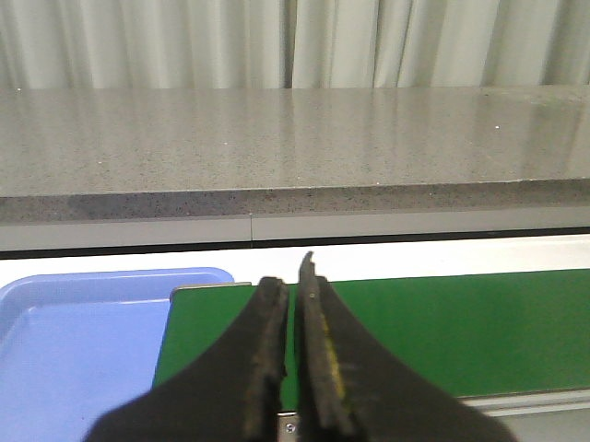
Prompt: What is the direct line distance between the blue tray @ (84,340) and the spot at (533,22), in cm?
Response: 121.3 cm

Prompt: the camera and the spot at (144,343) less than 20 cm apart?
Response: No

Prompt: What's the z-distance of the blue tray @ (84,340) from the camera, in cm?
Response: 47.9 cm

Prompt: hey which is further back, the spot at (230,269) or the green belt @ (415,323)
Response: The spot at (230,269)

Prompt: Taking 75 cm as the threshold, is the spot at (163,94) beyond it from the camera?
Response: Yes

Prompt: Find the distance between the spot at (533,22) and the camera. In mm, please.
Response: 1146 mm

